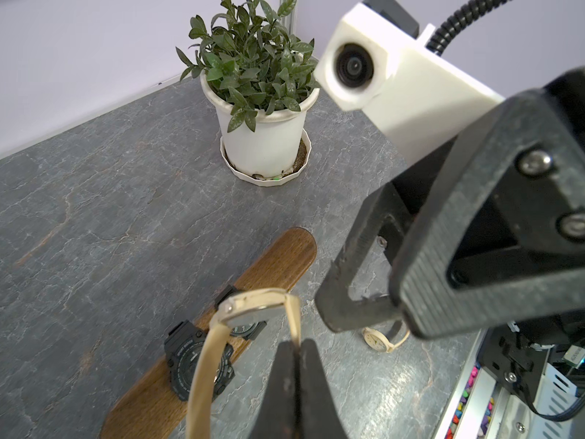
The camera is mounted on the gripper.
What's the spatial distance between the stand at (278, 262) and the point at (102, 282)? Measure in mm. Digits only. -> 246
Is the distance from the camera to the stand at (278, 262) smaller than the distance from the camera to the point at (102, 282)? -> yes
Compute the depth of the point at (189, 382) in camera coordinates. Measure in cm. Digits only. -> 21.1
